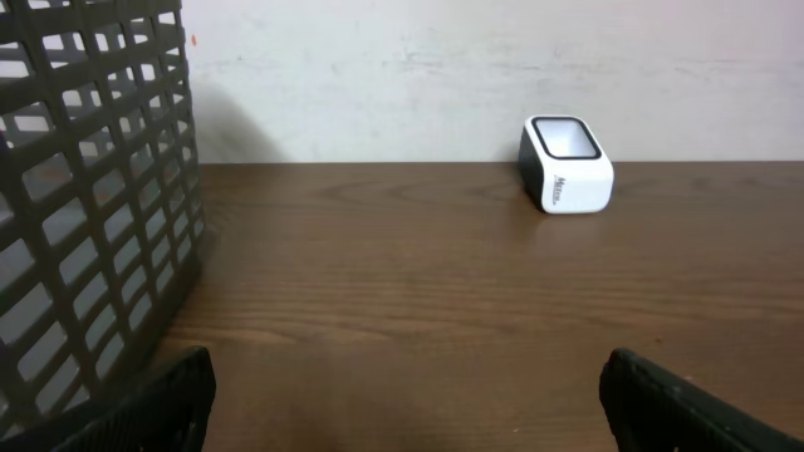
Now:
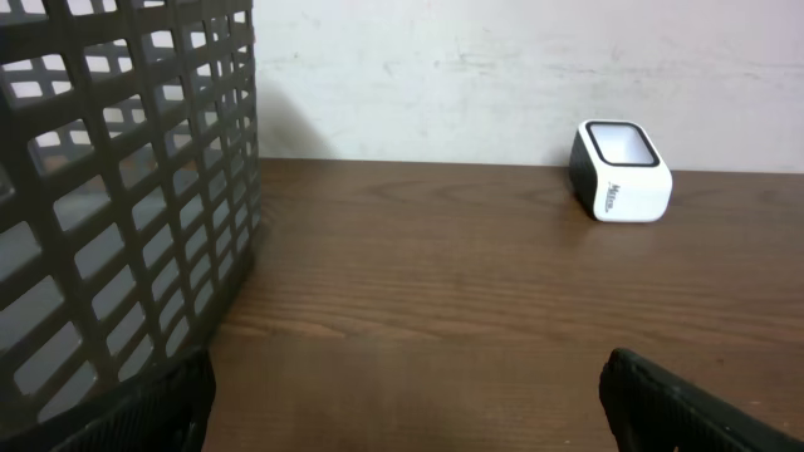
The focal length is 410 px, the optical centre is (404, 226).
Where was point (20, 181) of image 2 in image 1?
out of view
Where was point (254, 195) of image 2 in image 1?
[195, 202]
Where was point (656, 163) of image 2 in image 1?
[598, 156]
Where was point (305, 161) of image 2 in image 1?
[256, 165]
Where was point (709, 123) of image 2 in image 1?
[646, 116]
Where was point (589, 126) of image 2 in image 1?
[535, 121]
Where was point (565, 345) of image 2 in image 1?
[515, 337]
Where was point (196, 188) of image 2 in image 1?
[123, 198]
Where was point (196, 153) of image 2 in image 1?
[121, 161]
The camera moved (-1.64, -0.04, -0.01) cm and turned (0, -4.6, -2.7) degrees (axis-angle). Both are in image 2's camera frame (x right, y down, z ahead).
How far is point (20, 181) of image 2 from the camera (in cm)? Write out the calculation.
In image 1: out of view, so can't triangulate
Depth by eye ~ 13.0 cm
